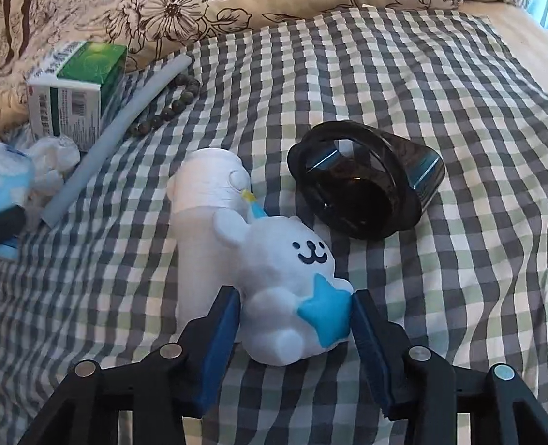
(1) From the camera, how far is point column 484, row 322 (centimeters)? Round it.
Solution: The estimated depth of point column 484, row 322 from the camera is 11 centimeters.
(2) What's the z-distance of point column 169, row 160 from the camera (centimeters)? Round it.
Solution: Measured from the camera, point column 169, row 160 is 21 centimeters away.
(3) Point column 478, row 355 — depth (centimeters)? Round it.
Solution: The camera is separated from point column 478, row 355 by 10 centimeters.
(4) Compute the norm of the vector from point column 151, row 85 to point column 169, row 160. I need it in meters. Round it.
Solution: Taking depth into account, point column 151, row 85 and point column 169, row 160 are 0.10 meters apart.
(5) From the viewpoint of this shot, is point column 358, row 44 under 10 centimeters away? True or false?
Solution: false
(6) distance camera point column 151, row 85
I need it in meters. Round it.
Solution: Point column 151, row 85 has a depth from the camera of 0.25 meters.
